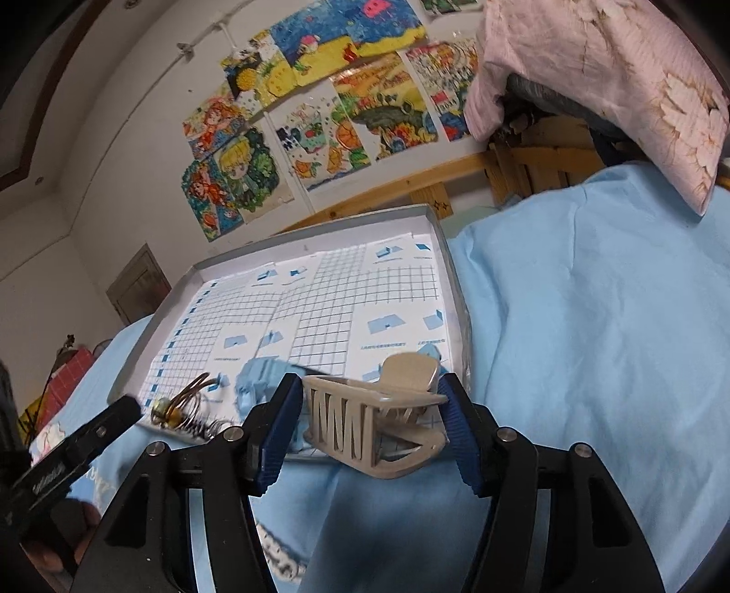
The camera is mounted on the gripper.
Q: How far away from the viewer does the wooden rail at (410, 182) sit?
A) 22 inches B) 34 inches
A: B
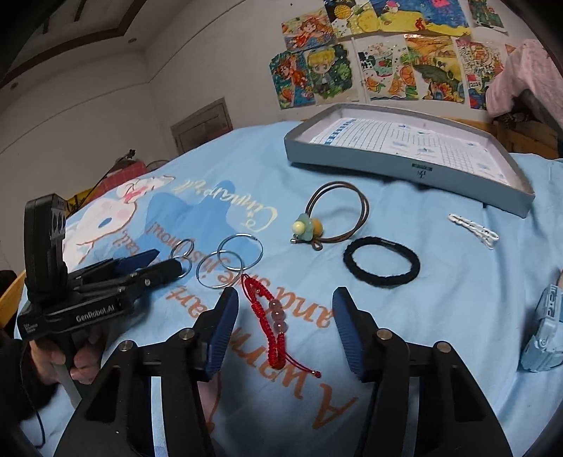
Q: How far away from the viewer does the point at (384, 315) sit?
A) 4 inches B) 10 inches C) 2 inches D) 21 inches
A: A
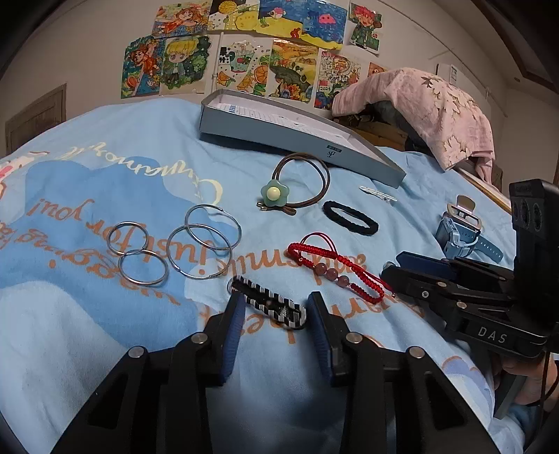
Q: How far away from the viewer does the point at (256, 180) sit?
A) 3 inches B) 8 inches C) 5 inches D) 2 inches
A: B
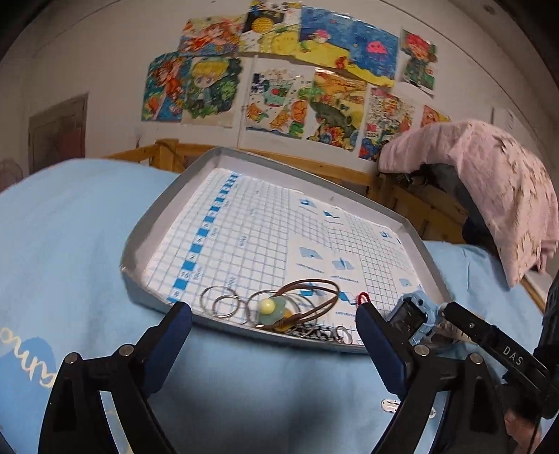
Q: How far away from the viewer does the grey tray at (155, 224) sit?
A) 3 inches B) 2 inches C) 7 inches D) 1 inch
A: C
